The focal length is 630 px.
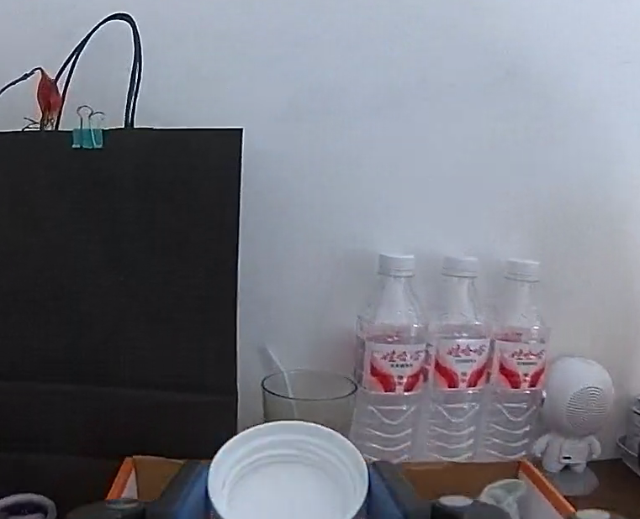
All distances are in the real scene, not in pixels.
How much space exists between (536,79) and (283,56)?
0.253 metres

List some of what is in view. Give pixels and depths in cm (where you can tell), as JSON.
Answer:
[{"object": "white plastic lid", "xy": [287, 489], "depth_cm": 13.3}, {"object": "glass", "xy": [306, 397]}, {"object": "open cardboard box", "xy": [543, 491], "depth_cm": 44.4}, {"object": "black paper bag", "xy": [87, 297], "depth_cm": 45.7}]

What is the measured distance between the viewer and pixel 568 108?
1.973 feet

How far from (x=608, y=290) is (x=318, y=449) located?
0.584 meters

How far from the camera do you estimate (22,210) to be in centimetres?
44.7

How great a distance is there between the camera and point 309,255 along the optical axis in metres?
0.588

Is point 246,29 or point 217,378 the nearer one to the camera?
point 217,378

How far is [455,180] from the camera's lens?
0.595 meters

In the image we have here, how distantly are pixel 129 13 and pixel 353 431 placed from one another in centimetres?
44.3

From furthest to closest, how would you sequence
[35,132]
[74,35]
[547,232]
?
[547,232] > [74,35] > [35,132]

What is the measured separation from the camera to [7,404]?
45.7cm

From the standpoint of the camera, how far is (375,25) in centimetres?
56.7

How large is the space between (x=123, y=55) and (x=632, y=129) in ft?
1.713

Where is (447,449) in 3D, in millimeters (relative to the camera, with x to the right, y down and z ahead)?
(123, 179, 572)

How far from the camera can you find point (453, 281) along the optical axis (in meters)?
0.575

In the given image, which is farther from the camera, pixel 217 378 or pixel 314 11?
pixel 314 11

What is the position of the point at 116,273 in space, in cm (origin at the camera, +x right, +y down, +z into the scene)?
(-15.3, 0.9, 45.7)

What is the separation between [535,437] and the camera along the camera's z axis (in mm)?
606
